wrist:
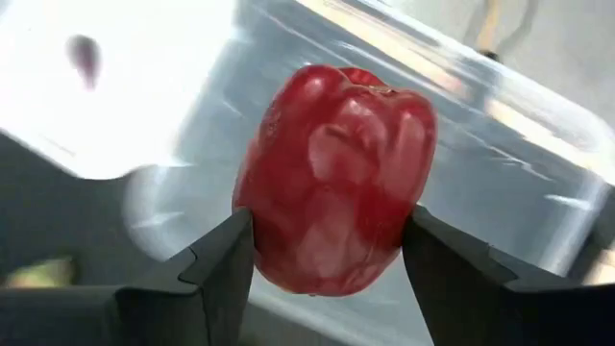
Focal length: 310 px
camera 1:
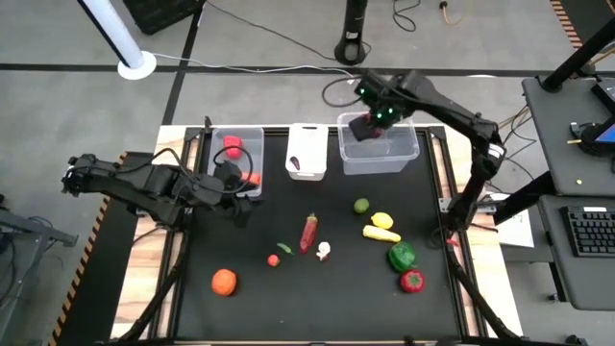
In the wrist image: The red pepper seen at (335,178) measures six centimetres across.
